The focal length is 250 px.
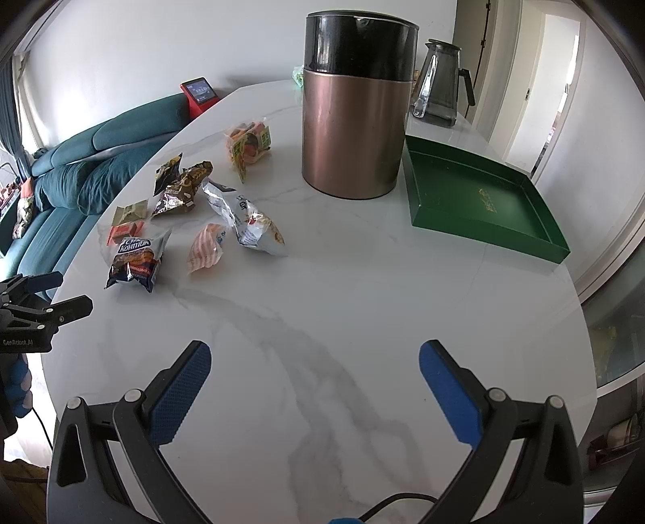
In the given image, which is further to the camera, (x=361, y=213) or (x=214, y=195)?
(x=361, y=213)

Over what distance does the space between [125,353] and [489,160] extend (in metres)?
0.692

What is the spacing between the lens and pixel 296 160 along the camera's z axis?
0.403m

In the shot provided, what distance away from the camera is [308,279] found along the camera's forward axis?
10.58 inches

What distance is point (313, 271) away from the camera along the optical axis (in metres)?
0.274

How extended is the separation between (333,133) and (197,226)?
0.221 metres

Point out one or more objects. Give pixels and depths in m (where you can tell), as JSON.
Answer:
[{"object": "glass jug", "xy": [440, 89]}, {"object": "green tray", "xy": [480, 198], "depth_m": 0.361}]

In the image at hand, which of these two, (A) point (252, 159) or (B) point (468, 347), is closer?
(B) point (468, 347)

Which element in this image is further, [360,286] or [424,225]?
[424,225]

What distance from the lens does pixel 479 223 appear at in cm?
28.6

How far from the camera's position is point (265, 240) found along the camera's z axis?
0.257m

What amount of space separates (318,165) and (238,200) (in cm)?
12.1

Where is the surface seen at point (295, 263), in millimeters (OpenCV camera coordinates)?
(-24, -7, 281)

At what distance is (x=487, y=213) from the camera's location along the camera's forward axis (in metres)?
0.339

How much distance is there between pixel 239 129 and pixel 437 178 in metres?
0.354

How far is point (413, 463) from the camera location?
0.160m

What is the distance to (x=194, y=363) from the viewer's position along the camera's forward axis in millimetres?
90

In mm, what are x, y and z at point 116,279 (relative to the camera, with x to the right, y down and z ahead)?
(-251, 12, 236)
